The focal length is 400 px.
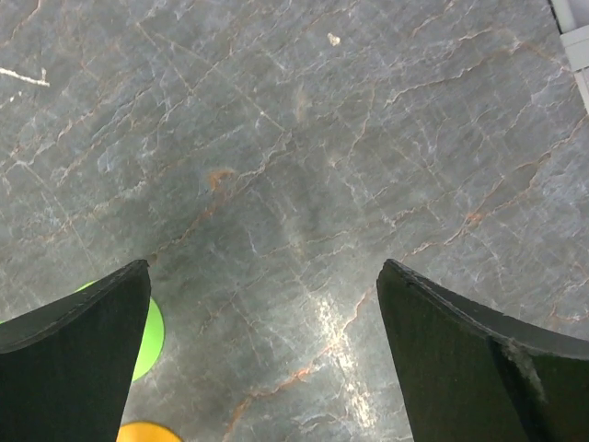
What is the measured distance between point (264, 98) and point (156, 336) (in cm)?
18.2

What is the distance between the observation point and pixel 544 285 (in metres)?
0.291

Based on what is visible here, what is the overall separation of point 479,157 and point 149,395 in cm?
28.5

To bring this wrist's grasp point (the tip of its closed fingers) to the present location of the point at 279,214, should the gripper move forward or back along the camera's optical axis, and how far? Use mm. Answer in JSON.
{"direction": "forward", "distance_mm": 128}

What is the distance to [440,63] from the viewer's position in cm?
28.4

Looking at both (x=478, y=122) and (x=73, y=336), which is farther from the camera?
(x=478, y=122)

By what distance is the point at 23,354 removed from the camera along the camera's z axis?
68mm

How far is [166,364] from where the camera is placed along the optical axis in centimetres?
27.3

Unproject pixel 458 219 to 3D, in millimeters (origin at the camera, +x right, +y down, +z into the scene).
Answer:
(114, -1, 286)

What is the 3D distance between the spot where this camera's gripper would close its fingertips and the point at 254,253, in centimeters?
12.8

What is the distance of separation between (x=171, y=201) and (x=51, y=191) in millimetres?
84

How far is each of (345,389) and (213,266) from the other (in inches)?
4.99

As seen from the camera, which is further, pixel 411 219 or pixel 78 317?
pixel 411 219

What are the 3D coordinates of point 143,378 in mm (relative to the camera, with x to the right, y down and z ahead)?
(-107, 111, 272)

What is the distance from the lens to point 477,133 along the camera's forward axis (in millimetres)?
286

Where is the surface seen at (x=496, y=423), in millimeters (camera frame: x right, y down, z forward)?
(37, 38, 76)

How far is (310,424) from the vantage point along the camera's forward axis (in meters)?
0.280

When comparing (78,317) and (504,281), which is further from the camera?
(504,281)

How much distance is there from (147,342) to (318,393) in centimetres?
12.5

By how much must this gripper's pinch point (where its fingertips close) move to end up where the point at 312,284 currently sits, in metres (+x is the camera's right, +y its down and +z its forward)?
(0.024, 0.027, 0.130)

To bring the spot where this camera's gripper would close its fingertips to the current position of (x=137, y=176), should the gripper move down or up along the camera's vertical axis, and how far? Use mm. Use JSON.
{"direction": "up", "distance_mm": 48}

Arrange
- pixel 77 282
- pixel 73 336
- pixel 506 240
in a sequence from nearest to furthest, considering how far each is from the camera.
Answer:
1. pixel 73 336
2. pixel 77 282
3. pixel 506 240

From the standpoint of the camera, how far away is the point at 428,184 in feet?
0.931

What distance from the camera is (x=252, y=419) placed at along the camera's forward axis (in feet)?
0.909

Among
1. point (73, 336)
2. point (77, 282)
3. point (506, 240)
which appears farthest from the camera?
point (506, 240)

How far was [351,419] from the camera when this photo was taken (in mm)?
282
